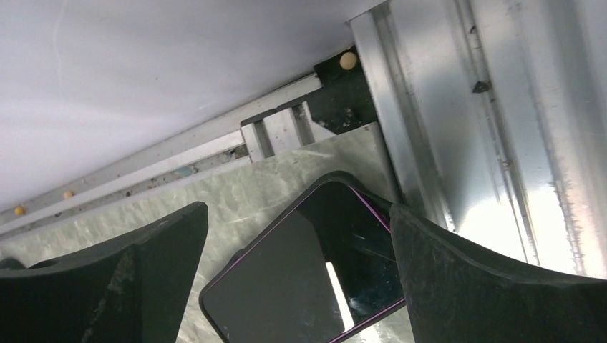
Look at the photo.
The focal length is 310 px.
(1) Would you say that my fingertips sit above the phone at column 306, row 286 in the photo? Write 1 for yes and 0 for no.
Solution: 1
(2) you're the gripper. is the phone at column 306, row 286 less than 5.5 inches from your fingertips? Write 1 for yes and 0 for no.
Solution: 1
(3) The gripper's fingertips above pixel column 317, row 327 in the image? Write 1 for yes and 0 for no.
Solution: 1
